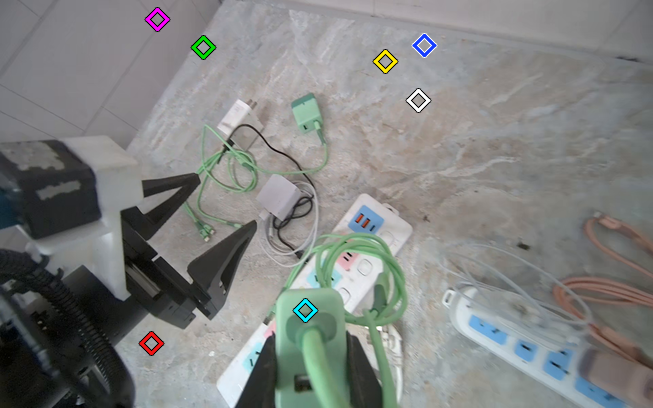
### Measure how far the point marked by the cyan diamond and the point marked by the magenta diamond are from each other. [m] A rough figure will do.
0.70

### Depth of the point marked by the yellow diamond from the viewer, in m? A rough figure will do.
0.38

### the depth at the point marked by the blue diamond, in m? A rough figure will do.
0.37

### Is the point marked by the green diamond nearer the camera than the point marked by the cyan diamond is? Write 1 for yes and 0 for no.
0

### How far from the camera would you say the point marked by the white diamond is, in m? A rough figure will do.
0.35

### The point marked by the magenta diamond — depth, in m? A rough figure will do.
0.51

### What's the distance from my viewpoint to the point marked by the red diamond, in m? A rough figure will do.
0.36

